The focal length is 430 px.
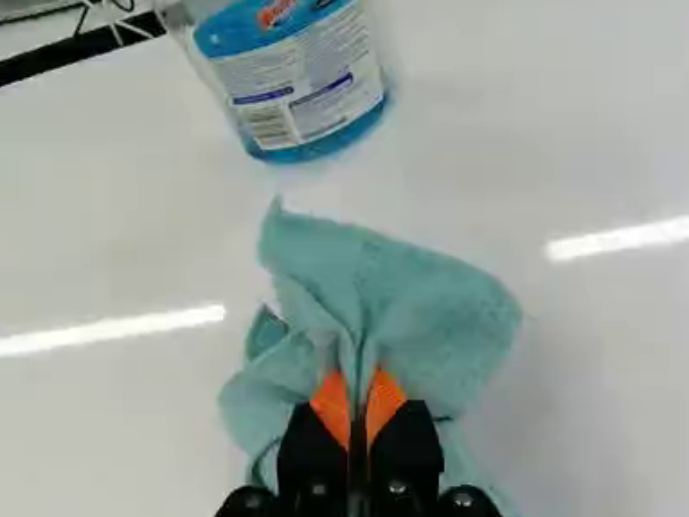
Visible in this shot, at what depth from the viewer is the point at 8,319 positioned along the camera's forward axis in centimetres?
32.1

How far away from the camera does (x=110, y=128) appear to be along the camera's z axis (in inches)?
14.93

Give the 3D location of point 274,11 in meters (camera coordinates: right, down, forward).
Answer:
(-0.034, -0.120, 0.229)

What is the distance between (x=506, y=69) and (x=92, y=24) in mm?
373

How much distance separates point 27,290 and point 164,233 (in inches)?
4.57

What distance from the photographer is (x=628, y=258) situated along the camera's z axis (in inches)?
9.83

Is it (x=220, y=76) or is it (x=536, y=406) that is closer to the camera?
(x=536, y=406)

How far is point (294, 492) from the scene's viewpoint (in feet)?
0.380

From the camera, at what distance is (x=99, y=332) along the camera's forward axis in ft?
0.986

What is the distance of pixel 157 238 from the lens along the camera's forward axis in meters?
0.324

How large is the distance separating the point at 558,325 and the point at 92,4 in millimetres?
489

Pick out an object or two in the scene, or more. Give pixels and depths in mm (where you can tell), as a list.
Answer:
- green towel (400,299)
- spray bottle (301,74): 261 mm

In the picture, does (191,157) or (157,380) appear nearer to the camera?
(157,380)

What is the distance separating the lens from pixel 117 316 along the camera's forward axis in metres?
0.303

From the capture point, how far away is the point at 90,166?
1.203ft

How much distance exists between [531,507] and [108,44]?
503 millimetres

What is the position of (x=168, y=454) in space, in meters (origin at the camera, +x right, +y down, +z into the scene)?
(-0.110, 0.122, 0.254)

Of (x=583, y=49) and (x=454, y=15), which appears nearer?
(x=583, y=49)
